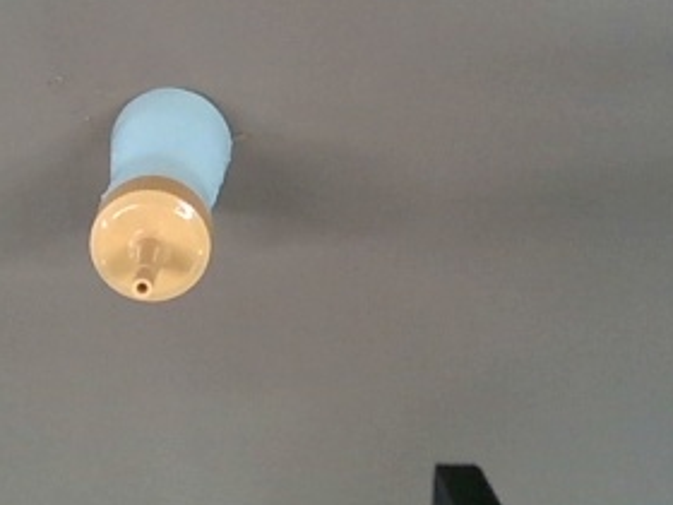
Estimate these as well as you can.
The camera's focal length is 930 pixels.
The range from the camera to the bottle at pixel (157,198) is 39.3 cm.
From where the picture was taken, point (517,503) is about 67.6 cm away.
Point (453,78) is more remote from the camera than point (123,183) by 13.8 cm.
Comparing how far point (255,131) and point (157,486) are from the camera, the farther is point (157,486).
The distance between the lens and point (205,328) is 59.8 cm.
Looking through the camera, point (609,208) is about 59.3 cm away.
